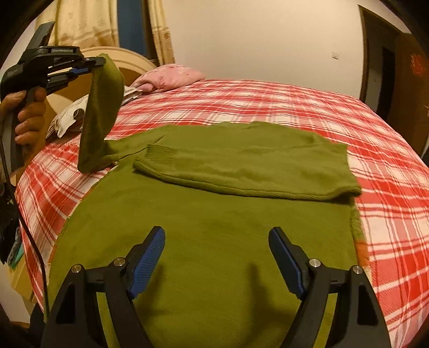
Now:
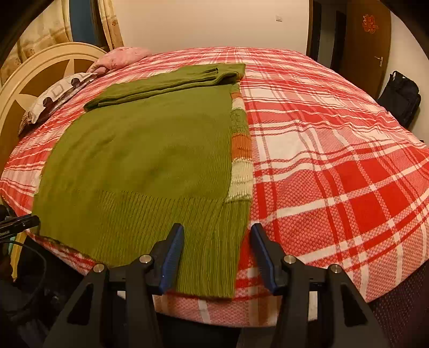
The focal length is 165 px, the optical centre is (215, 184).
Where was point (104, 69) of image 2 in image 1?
[150, 86]
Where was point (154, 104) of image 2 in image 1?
[237, 235]
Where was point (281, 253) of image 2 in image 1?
on the gripper
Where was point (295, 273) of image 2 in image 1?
on the gripper
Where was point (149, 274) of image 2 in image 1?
on the gripper
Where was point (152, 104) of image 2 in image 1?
[234, 235]
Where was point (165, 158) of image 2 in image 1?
out of view
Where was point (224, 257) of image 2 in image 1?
out of view
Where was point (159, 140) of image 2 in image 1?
out of view
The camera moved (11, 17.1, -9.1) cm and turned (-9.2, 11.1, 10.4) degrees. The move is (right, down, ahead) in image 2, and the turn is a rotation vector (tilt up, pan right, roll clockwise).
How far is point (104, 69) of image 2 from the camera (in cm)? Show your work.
In image 1: (150, 86)
Lens distortion: too large to triangulate
Estimated depth ≈ 78.4 cm
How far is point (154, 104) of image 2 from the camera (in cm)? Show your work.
In image 1: (237, 235)
Lens distortion: too large to triangulate
Estimated depth ≈ 26.0 cm
